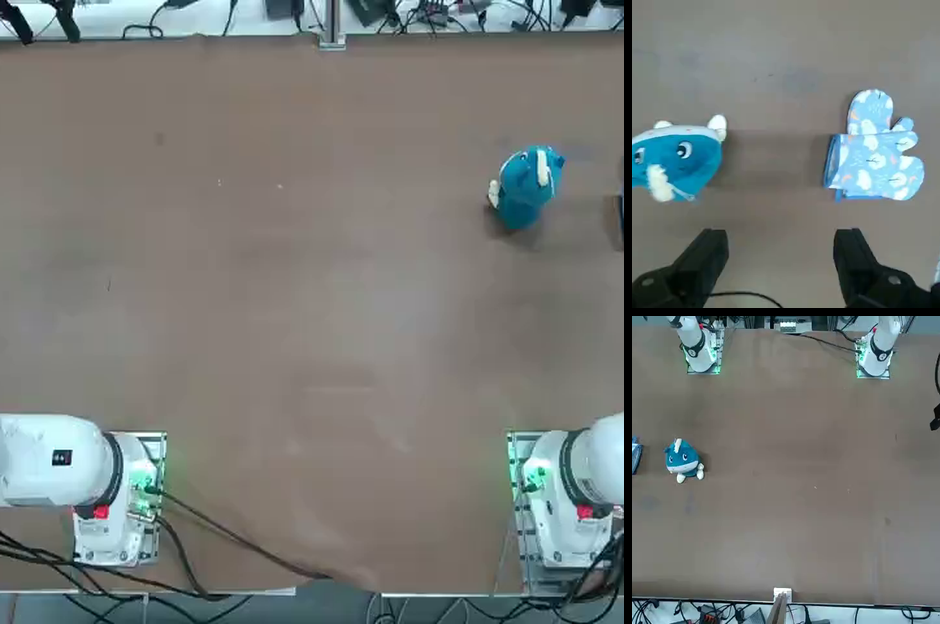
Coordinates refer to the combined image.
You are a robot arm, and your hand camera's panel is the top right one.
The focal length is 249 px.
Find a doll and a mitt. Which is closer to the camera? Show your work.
Doll: at (673, 160), depth ≈ 33.8 cm
Mitt: at (874, 150), depth ≈ 56.4 cm
Depths: 33.8 < 56.4
Answer: doll
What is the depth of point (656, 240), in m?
0.546
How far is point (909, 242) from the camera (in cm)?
70.7
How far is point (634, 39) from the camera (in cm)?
44.8
